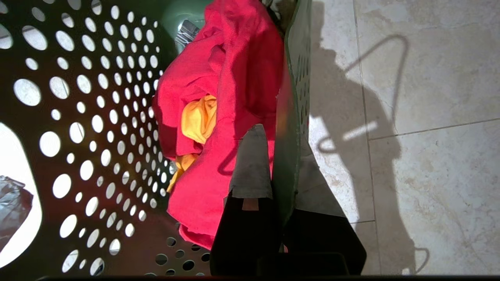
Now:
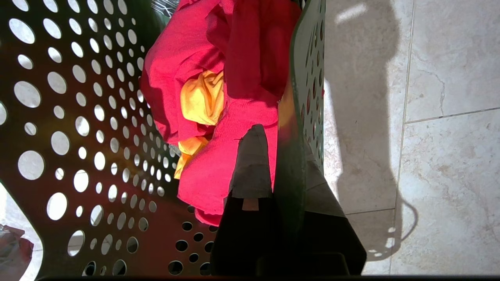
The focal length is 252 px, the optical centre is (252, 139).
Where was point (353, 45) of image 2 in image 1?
[320, 80]
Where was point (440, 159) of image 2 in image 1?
[405, 172]
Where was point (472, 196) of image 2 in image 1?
[441, 209]
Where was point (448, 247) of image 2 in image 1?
[434, 266]
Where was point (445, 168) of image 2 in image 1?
[411, 181]
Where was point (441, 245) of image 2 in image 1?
[427, 263]
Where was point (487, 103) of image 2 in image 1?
[430, 124]
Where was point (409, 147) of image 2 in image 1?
[376, 161]
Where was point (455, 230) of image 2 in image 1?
[436, 246]
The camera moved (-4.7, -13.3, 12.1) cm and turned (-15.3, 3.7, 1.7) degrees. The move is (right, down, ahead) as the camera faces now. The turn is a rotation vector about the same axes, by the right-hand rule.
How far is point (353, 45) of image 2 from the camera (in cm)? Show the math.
In image 1: (320, 80)
Lens distortion: small
Corrected for the turn = (320, 80) rotated by (15.3, -3.7, -1.7) degrees = (306, 2)
Parallax in x = 306 - 353 = -47 px
Pixels from centre = 306 - 252 = 54 px
Depth = (focal length * move right - pixels from centre * move ahead) / parallax = (252 * (-4.7) - 54 * 12.1) / (-47) = (-1184.4 - 653.4) / (-47) = -1837.8 / (-47) = 39.1 cm
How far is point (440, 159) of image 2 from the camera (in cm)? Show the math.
In image 1: (405, 172)
Lens distortion: small
Corrected for the turn = (405, 172) rotated by (15.3, -3.7, -1.7) degrees = (384, 100)
Parallax in y = 100 - 159 = -59 px
Pixels from centre = 100 - 139 = -39 px
Depth = (focal length * move down - pixels from centre * move ahead) / parallax = (252 * (-13.3) - (-39) * 12.1) / (-59) = (-3351.6 - (-471.9)) / (-59) = -2879.7 / (-59) = 48.8 cm
